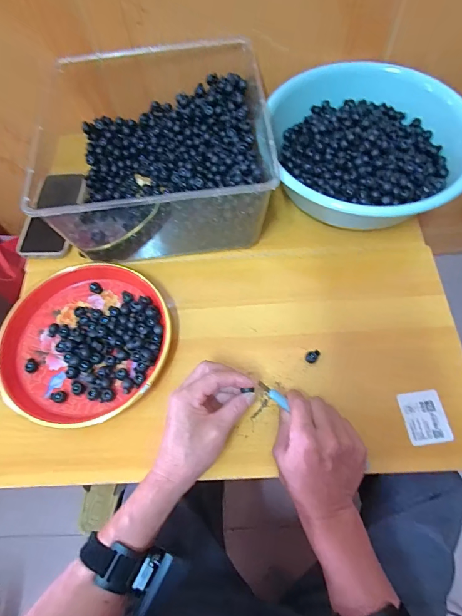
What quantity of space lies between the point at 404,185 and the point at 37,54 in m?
0.545

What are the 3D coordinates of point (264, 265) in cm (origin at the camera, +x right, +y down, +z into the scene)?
(4.8, -6.1, 52.9)

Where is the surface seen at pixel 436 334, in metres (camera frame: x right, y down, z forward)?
(0.257, 0.033, 0.462)

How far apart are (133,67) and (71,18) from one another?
0.309 feet

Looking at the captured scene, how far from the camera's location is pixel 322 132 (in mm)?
533

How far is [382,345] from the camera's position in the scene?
1.527ft

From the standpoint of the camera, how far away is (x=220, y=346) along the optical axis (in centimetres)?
48.8

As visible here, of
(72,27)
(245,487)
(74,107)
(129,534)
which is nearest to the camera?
(129,534)

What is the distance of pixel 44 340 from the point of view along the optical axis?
1.616 feet

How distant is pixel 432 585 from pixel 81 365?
52.4 cm

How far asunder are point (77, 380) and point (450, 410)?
0.453m

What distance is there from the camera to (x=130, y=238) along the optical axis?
507 millimetres

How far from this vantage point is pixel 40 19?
0.490 metres

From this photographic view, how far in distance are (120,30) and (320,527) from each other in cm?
66.7

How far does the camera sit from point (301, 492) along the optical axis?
1.235 ft

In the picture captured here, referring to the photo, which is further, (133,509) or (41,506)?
(41,506)

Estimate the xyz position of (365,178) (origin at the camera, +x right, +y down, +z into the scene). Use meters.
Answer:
(0.179, -0.172, 0.488)

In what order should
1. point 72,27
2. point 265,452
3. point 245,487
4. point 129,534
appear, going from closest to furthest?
point 129,534 < point 265,452 < point 72,27 < point 245,487

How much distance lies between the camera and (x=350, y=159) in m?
0.500

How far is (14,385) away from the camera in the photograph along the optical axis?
45.8 centimetres

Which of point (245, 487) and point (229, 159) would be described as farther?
point (245, 487)

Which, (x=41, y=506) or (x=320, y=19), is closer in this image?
(x=320, y=19)

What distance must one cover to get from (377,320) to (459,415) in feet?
0.461
